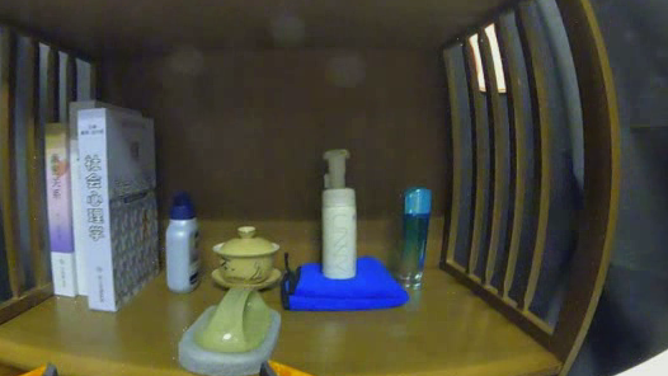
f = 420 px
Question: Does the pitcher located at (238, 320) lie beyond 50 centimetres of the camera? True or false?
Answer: False

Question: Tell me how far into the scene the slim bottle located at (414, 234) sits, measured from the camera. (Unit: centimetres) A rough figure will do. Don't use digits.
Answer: Fifty-two centimetres

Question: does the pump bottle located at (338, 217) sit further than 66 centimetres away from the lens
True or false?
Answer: False

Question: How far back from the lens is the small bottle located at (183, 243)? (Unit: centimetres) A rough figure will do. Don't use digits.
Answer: Forty-four centimetres

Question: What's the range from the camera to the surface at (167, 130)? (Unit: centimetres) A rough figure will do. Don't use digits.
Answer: Fifty-six centimetres

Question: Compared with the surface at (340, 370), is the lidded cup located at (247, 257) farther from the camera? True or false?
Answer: True

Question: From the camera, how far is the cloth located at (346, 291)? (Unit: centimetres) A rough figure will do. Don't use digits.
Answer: Forty-five centimetres

